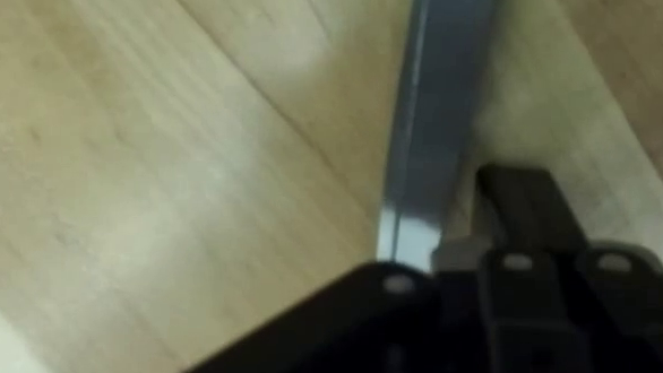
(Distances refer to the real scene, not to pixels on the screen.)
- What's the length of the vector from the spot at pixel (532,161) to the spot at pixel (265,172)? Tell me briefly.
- 5.4cm or so.
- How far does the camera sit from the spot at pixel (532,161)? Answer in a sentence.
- The depth is 16.6cm.
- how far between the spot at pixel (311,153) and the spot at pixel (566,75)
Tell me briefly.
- About 5.3cm.
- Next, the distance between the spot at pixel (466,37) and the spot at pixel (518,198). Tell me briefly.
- Estimated: 3.1cm.
